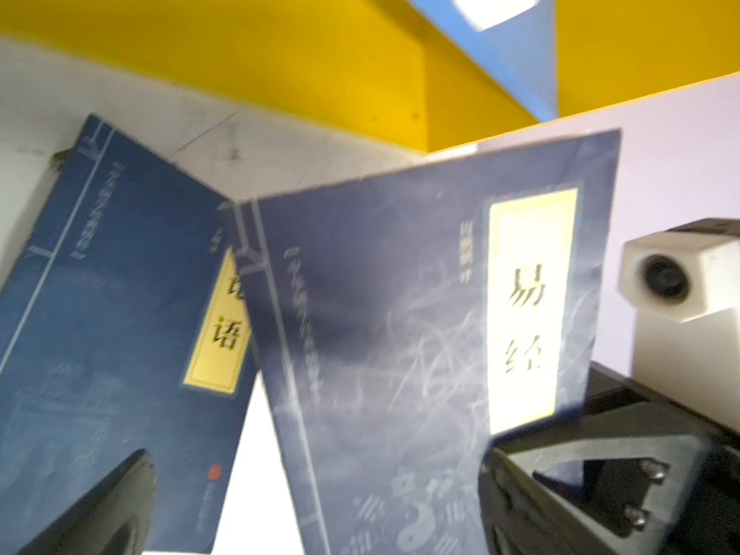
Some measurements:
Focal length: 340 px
Where, right or left, would the navy book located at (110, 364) be in a left-right mirrored copy of the picture?
[a] right
[b] left
a
Would nudging the camera leftward bring the navy book closer to the middle of the view?
[a] yes
[b] no
a
